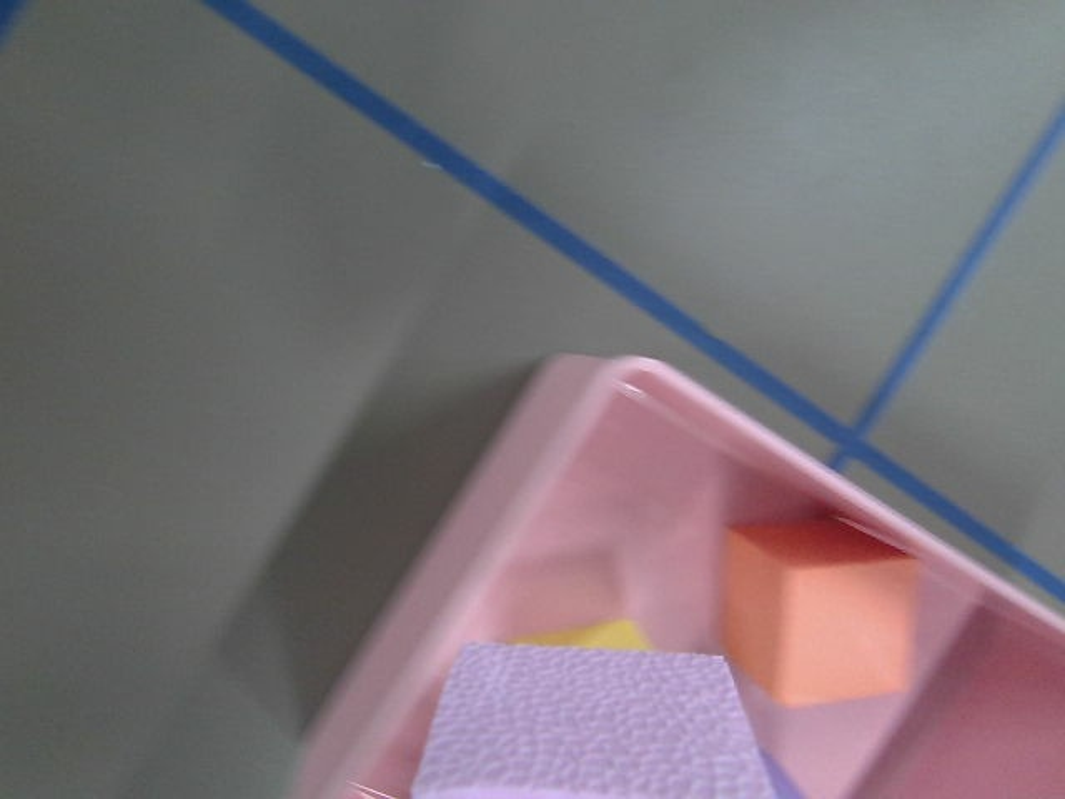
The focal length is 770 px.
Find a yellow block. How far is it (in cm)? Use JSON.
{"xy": [619, 633], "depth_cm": 35.5}
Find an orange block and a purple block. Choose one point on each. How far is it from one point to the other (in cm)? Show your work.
Orange block: at (819, 595), depth ≈ 31.6 cm
Purple block: at (538, 723), depth ≈ 11.4 cm
Gap across the image ≈ 12.1 cm
Depth gap = 31.6 − 11.4 = 20.2 cm
Straight-line distance = √(gap across the image² + depth gap²) = √(12.1² + 20.2²) = 23.5 cm
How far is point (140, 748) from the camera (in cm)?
33.5
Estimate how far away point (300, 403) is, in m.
0.317
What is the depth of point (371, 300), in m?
0.314
